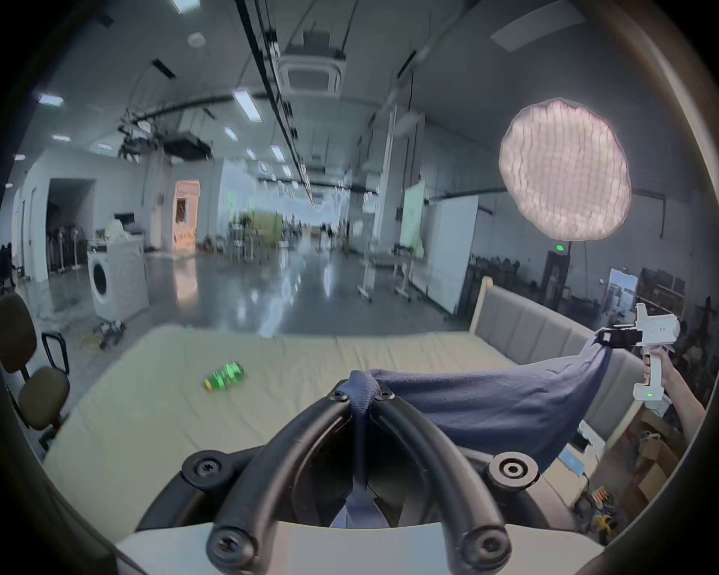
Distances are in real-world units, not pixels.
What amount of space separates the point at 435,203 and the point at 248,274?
3950 millimetres

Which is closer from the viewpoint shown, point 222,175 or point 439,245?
point 439,245

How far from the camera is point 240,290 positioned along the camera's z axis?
306.5 cm

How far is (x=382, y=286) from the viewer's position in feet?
14.21

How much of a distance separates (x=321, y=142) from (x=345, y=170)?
4.748 feet

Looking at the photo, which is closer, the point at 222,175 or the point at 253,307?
the point at 253,307

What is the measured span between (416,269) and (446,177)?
4.83m

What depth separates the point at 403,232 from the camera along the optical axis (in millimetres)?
4605

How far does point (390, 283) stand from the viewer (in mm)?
4621

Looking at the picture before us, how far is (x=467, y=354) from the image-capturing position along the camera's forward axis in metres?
1.07

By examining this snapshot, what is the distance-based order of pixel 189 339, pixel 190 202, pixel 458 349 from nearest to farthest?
pixel 189 339 < pixel 458 349 < pixel 190 202

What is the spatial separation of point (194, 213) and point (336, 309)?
616.6cm

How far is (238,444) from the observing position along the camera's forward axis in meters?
0.42

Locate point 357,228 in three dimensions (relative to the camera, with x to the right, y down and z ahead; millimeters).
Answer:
(-105, -2127, 7322)

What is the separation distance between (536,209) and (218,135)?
8.37m

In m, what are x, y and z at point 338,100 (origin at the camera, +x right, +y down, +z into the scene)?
(-0.649, -5.715, 4.826)

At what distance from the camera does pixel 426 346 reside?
1134 millimetres

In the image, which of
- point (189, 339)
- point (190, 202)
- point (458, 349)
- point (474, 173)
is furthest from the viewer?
point (474, 173)

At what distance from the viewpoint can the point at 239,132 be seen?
514.3 cm

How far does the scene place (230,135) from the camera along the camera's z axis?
16.658ft

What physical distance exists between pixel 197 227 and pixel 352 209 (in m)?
5.34

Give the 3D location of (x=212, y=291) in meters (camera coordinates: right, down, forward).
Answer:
(-2.325, 0.046, 2.844)

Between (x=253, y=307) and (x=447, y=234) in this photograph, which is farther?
(x=447, y=234)
